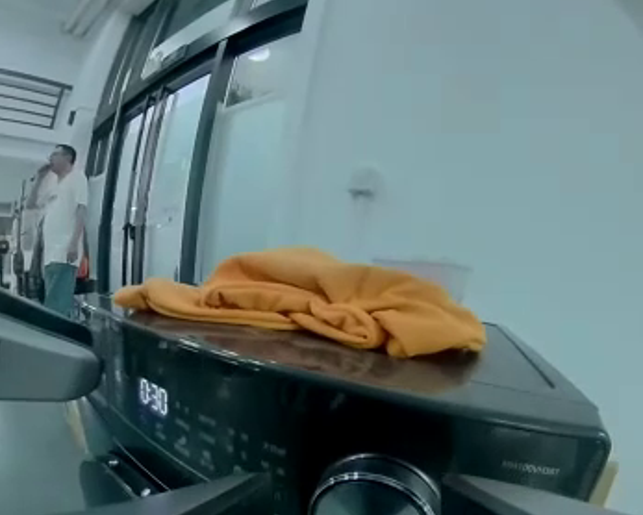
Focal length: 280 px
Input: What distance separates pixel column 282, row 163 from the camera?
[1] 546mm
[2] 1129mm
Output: 2
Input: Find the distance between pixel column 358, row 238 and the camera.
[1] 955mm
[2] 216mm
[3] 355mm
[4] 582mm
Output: 1
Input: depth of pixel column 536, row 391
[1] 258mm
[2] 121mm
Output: 2
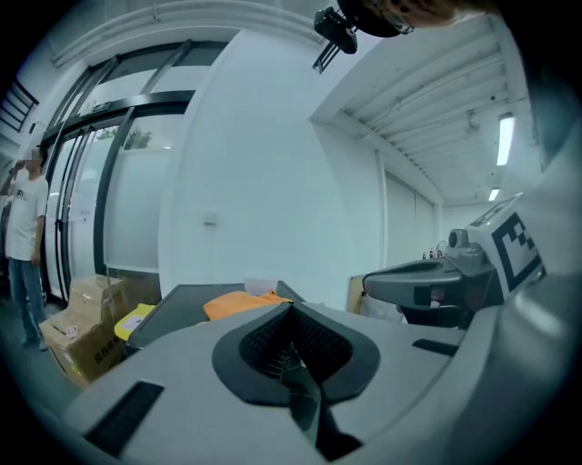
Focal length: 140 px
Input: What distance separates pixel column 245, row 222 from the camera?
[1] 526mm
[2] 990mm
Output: 2
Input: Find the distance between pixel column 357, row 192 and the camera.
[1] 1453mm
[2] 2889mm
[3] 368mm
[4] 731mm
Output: 1
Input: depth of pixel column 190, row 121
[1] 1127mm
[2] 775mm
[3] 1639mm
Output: 2
